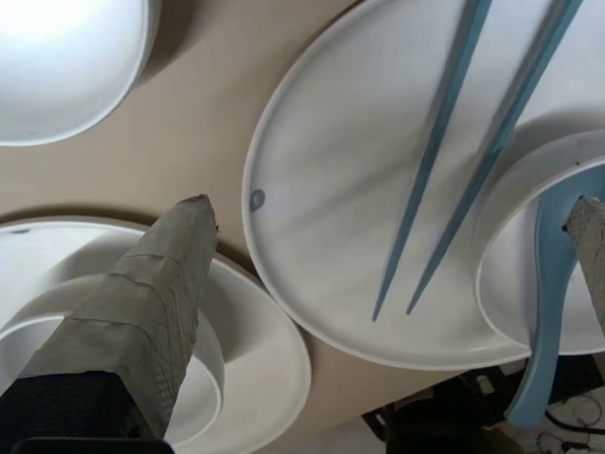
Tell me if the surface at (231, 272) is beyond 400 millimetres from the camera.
No.
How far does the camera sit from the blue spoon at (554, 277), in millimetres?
About 223 millimetres.
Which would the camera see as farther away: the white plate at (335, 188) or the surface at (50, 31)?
The white plate at (335, 188).
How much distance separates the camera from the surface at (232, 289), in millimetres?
About 288 millimetres.
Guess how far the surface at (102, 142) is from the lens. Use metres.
About 0.245 metres.
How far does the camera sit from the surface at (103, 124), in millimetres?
About 239 millimetres.
